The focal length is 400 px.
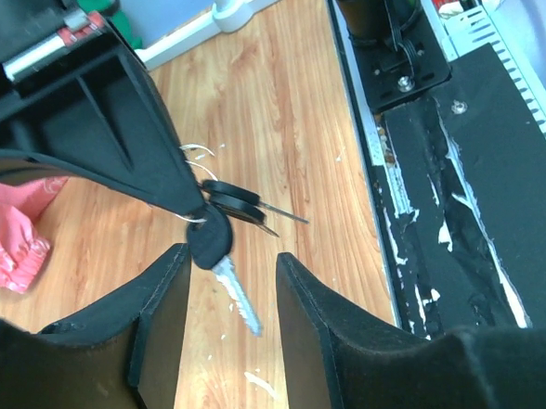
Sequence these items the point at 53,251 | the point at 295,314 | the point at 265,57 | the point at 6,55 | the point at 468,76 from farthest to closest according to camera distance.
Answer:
the point at 53,251
the point at 265,57
the point at 468,76
the point at 6,55
the point at 295,314

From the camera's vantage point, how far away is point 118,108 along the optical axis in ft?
0.59

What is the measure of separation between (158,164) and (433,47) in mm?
291

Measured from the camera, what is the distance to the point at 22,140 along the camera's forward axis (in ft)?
0.57

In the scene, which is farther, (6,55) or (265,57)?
(265,57)

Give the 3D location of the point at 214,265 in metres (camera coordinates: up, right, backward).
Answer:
(-0.027, -0.026, -0.176)

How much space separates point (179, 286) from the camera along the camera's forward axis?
120 mm

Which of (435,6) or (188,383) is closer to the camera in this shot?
(188,383)

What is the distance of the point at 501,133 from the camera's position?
0.31 metres

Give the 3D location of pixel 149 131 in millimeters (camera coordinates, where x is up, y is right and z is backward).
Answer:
(34, -57, -179)

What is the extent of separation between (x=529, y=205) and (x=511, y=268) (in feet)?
0.15

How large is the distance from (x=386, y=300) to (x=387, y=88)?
18.9 cm

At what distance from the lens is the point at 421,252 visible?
0.30 metres

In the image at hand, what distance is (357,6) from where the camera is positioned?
1.158 feet

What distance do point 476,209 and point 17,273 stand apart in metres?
0.53

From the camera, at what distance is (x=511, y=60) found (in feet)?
1.08

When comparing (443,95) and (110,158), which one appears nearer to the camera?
(110,158)

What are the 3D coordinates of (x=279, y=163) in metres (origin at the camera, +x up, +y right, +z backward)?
(0.041, 0.005, -0.404)

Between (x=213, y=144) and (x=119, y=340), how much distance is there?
1.378 feet

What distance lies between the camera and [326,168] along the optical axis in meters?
0.37

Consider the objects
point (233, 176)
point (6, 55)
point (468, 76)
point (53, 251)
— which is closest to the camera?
point (6, 55)

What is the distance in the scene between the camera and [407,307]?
28.8cm

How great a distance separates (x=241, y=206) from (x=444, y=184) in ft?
0.64
